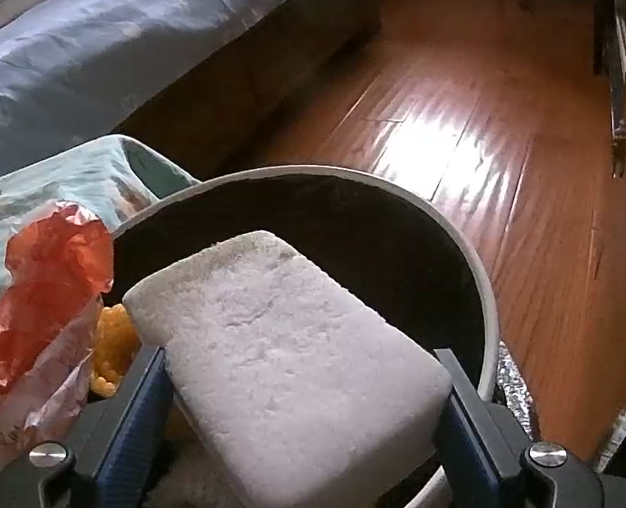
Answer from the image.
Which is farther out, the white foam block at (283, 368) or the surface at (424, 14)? surface at (424, 14)
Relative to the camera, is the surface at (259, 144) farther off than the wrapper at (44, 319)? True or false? true
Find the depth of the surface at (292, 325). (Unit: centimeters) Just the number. 11.6
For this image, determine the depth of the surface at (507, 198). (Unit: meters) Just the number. 0.963
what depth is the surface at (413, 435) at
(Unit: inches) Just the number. 3.8
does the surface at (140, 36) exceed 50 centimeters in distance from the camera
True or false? true
